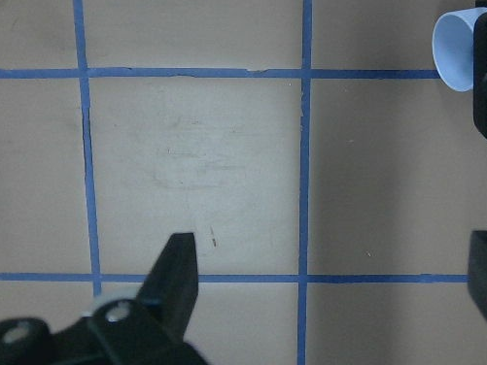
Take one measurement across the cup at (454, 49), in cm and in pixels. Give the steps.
True size ≈ 7.4 cm
Endpoints: (447, 83), (464, 9)
Size in pixels = √((464 - 447)² + (83 - 9)²) = 76 px
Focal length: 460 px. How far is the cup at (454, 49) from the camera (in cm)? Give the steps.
Depth = focal length × true size / size in pixels = 460 × 7.4 / 76 = 44.8 cm
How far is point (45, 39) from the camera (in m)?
0.477
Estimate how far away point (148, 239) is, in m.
0.514
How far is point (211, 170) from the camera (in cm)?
50.2
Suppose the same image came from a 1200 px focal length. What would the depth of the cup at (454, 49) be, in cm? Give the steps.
Depth = focal length × true size / size in pixels = 1200 × 7.4 / 76 = 116.8 cm
